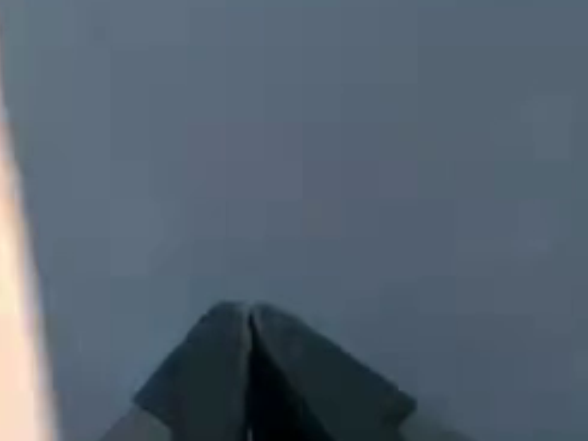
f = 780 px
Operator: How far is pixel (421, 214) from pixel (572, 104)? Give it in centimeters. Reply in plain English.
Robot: Roughly 3.1 centimeters in a straight line.
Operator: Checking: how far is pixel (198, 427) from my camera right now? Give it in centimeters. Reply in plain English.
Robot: Roughly 6.7 centimeters.
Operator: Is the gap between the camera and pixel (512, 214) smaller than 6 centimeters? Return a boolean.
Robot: false
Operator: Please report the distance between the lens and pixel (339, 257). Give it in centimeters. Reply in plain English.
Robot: Around 13.7 centimeters.
